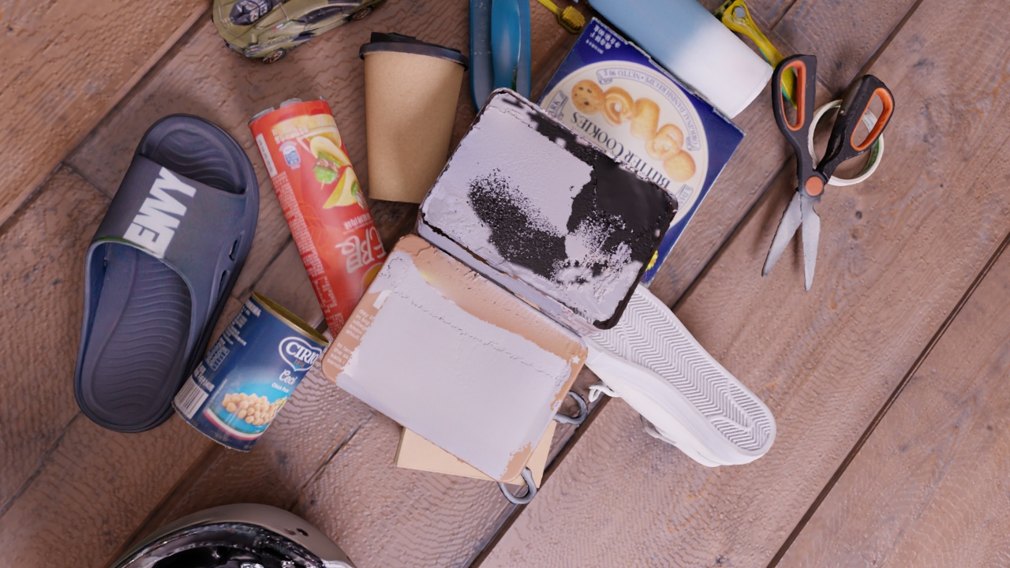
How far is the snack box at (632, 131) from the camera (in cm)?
67.0
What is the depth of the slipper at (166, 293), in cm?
57.8
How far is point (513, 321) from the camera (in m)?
0.64
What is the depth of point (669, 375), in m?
0.62
